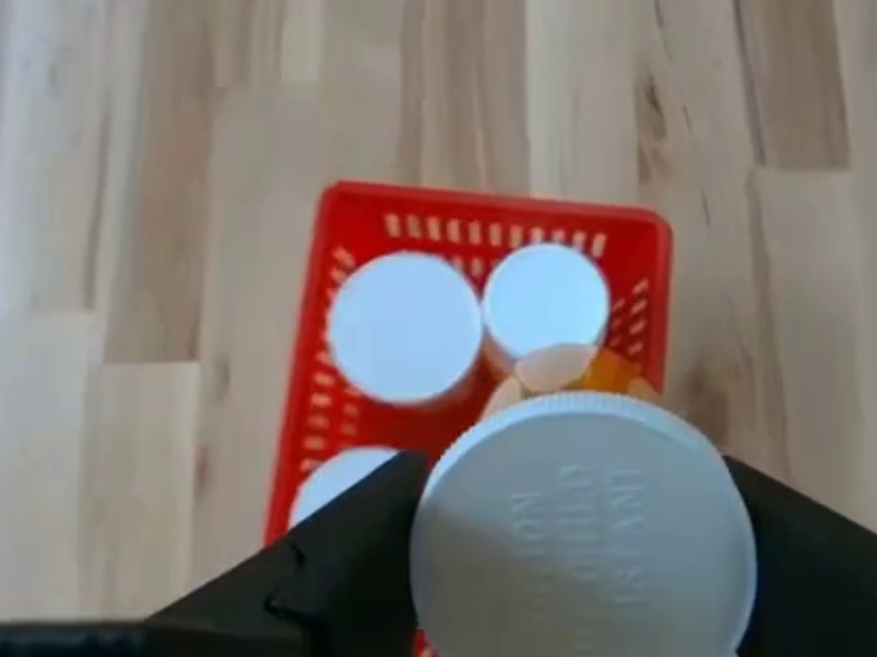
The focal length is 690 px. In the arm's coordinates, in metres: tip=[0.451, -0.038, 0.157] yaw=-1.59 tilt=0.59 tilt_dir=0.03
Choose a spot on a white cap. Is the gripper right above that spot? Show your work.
White cap: pixel (583, 558)
Spot straight below the gripper: (576, 492)
Gap right in the picture ≈ 0.000 m
Gap up in the picture ≈ -0.010 m
Picture right, in the arm's axes = (cos(yaw), sin(yaw)) = (cos(-1.59), sin(-1.59)) = (-0.019, -1.000)
Picture up, in the arm's axes = (-sin(yaw), cos(yaw)) = (1.000, -0.019)
Move = gap right * picture right + gap up * picture up = 0.000 * (-0.019, -1.000) + (-0.010) * (1.000, -0.019) = (-0.010, 0.000) m
Target = tip + move = (0.451, -0.038) + (-0.010, 0.000) = (0.441, -0.038) m
Distance to move = sqrt((-0.010)^2 + 0.000^2) = 0.010 m
Lined up (within 0.02 m)? 0.010 < 0.02, so yes
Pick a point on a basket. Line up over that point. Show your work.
Basket: pixel (642, 236)
Spot straight below the gripper: (576, 492)
Gap right in the picture ≈ 0.028 m
Gap up in the picture ≈ 0.089 m
Picture right, in the arm's axes = (cos(yaw), sin(yaw)) = (cos(-1.59), sin(-1.59)) = (-0.019, -1.000)
Picture up, in the arm's axes = (-sin(yaw), cos(yaw)) = (1.000, -0.019)
Move = gap right * picture right + gap up * picture up = 0.028 * (-0.019, -1.000) + 0.089 * (1.000, -0.019) = (0.088, -0.030) m
Target = tip + move = (0.451, -0.038) + (0.088, -0.030) = (0.539, -0.068) m
Distance to move = sqrt(0.088^2 + (-0.030)^2) = 0.093 m
Lined up before the move (within 0.02 m)? 0.093 >= 0.02, so no
